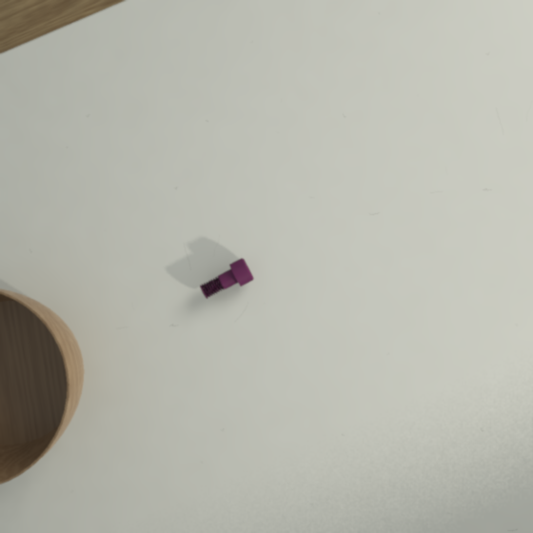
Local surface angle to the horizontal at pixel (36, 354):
0 deg
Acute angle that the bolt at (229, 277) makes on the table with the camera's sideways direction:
27 deg
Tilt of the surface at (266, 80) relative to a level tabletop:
0 deg
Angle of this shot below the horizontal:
89 deg
